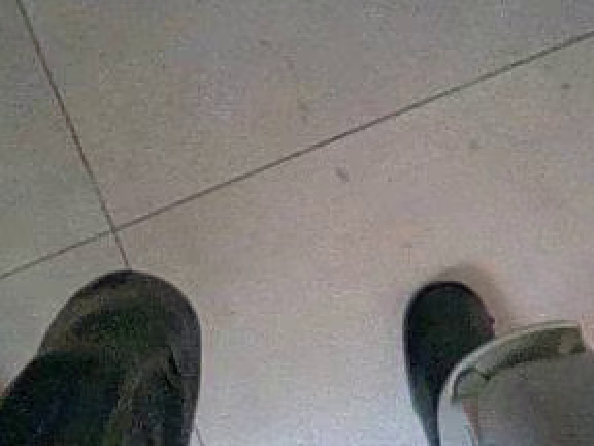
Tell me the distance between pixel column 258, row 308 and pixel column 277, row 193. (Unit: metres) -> approximately 0.09 m
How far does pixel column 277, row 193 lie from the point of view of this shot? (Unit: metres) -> approximately 0.63 m
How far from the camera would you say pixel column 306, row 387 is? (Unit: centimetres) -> approximately 63 cm
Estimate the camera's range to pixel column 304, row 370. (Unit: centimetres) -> approximately 63 cm
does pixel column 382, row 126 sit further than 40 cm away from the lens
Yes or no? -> yes
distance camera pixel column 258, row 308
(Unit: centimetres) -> approximately 63 cm
